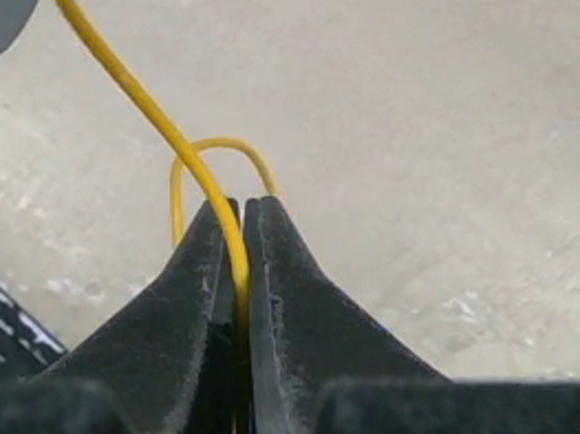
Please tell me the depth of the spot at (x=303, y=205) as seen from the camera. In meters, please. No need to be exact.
It's 0.45 m away.
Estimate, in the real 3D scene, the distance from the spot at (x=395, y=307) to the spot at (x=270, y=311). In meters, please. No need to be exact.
About 0.35 m apart.
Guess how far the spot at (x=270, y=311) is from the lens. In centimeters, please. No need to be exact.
Its depth is about 10 cm.
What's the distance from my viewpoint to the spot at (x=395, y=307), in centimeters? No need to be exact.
I'd say 44 cm.
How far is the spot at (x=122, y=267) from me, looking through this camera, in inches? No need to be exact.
That's 17 in.
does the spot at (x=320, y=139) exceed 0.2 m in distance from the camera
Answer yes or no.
Yes
